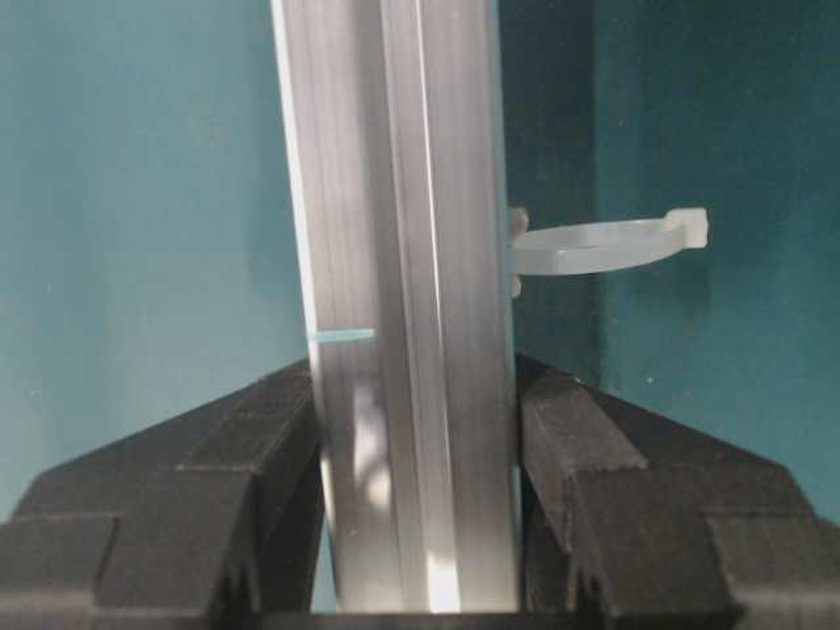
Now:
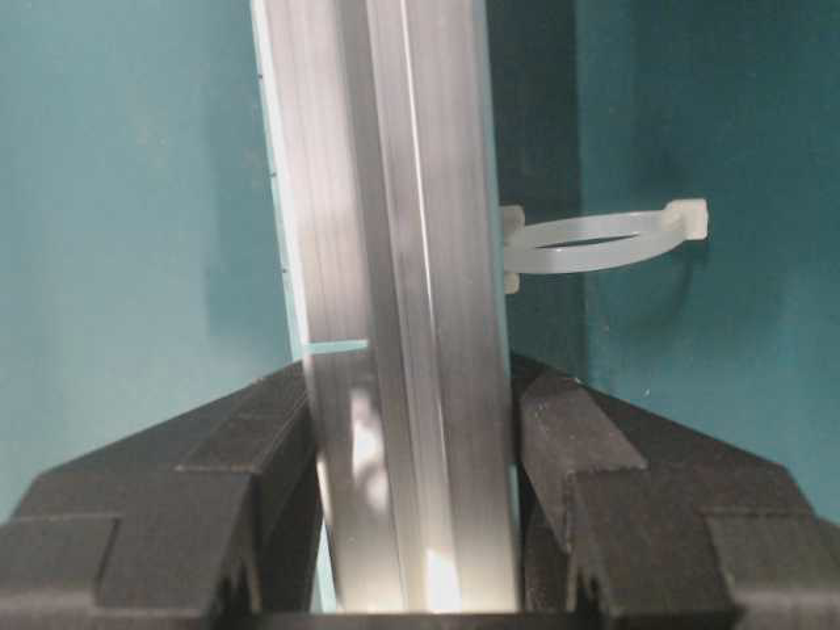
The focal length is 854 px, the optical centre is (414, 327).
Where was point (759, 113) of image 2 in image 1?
[759, 130]
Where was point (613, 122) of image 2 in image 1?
[623, 136]
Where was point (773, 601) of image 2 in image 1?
on the gripper
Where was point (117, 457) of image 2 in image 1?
on the gripper
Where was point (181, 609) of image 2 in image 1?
on the gripper
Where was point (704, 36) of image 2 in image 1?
[709, 57]
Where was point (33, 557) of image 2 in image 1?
on the gripper
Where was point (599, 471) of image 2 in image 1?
on the gripper
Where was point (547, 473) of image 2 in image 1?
on the gripper
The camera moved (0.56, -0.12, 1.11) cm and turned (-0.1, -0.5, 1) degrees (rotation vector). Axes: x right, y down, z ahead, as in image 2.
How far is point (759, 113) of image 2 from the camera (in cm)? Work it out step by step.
Same point in image 1: (759, 130)
Lens distortion: small
Corrected for the turn = (759, 130) rotated by (0.1, 0.5, -1) degrees = (764, 122)
Shift in y = 122 - 113 = 9 px, too small to triangulate
Depth by eye ~ 16.3 cm
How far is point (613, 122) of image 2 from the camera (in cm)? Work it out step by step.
Same point in image 1: (623, 136)
Lens distortion: small
Corrected for the turn = (623, 136) rotated by (0.1, 0.5, -1) degrees = (628, 130)
Shift in x = 628 - 613 = 15 px
Pixels from centre = 628 - 414 = 214 px
Depth = (focal length * move right - pixels from centre * move ahead) / shift = (854 * 0.56 - 214 * 1.11) / 15 = (478.24 - 237.54) / 15 = 240.7 / 15 = 16.0 cm
